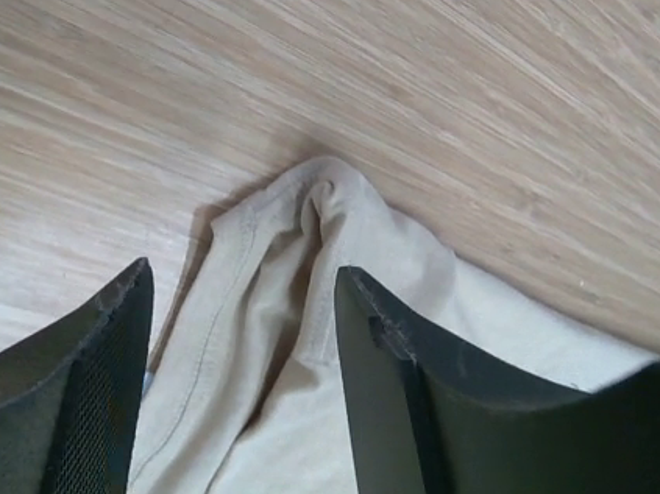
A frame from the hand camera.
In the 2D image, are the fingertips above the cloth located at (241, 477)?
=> yes
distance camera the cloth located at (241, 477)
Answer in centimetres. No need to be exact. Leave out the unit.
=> 28
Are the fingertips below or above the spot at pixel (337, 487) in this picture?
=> above
